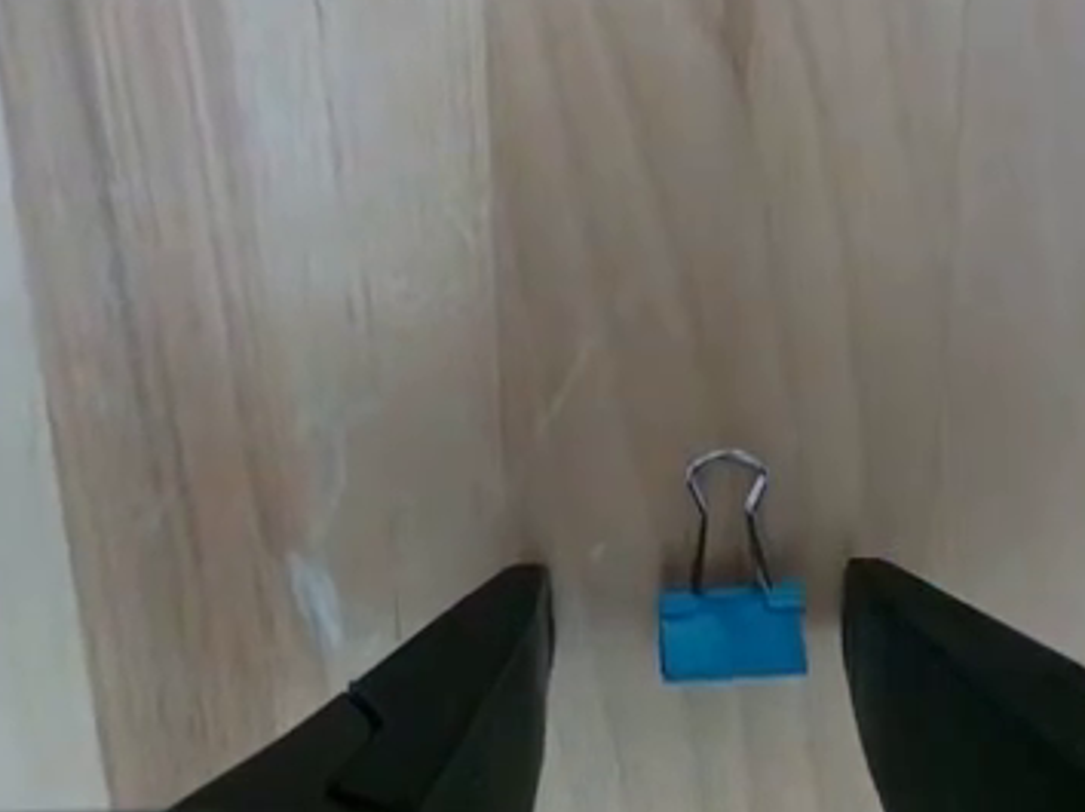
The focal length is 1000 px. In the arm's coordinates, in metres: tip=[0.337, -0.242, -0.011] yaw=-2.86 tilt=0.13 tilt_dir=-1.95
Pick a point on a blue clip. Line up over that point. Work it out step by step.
Blue clip: pixel (730, 626)
Spot straight below the gripper: (685, 594)
Offset right in the picture ~ 0.003 m
Offset up in the picture ~ 0.000 m
Picture right, in the arm's axes = (cos(yaw), sin(yaw)) = (cos(-2.86), sin(-2.86)) = (-0.961, -0.278)
Picture up, in the arm's axes = (-sin(yaw), cos(yaw)) = (0.278, -0.961)
Move = offset right * picture right + offset up * picture up = 0.003 * (-0.961, -0.278) + 0.000 * (0.278, -0.961) = (-0.003, -0.001) m
New position = tip + move = (0.337, -0.242) + (-0.003, -0.001) = (0.334, -0.243) m
Distance to move = sqrt((-0.003)**2 + (-0.001)**2) = 0.003 m
Lined up to begin with (within 0.02 m)? 0.003 < 0.02, so yes
